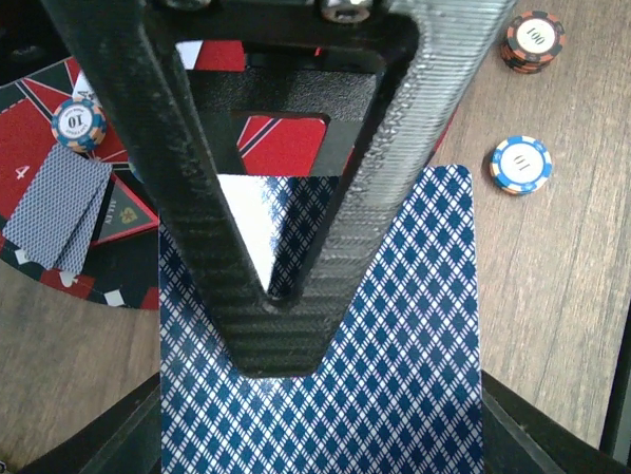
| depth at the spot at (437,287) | 7 centimeters |
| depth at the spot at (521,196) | 29 centimeters |
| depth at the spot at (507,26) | 31 centimeters |
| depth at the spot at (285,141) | 31 centimeters |
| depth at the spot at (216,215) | 6 centimeters |
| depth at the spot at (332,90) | 14 centimeters |
